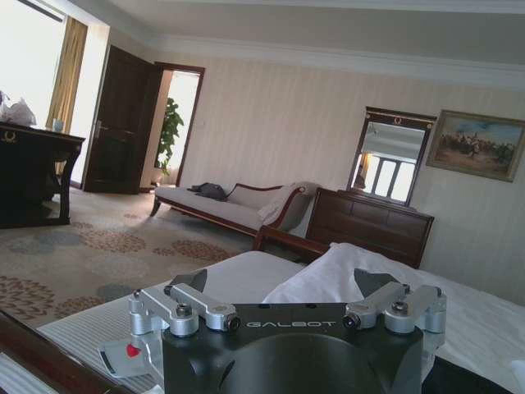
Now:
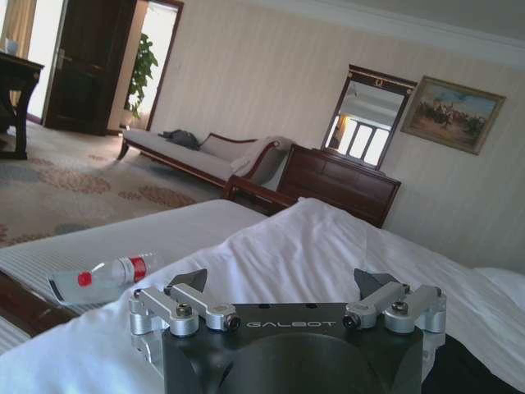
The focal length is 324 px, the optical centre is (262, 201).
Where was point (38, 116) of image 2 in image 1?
[79, 181]
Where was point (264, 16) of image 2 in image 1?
[280, 71]
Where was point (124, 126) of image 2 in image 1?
[155, 183]
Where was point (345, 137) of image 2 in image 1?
[369, 174]
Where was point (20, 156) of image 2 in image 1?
[63, 221]
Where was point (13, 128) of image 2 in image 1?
[58, 195]
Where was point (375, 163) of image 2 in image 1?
[404, 199]
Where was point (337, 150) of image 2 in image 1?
[363, 189]
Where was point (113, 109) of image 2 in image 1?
[144, 168]
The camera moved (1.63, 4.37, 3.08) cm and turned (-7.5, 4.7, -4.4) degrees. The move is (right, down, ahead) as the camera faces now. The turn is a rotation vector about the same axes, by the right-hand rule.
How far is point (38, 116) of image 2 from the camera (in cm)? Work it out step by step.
Match in image 1: (79, 181)
Lens distortion: small
Without the rotation = (79, 181) rotated by (7.5, -4.7, 4.4) degrees = (42, 119)
Disparity in x = 42 - 38 = 4 px, too small to triangulate
Depth by eye ≈ 399.6 cm
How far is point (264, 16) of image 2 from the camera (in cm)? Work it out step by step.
Match in image 1: (280, 71)
Lens distortion: small
Without the rotation = (280, 71) rotated by (7.5, -4.7, 4.4) degrees = (266, 20)
Disparity in y = 20 - 16 = 4 px, too small to triangulate
Depth by eye ≈ 374.6 cm
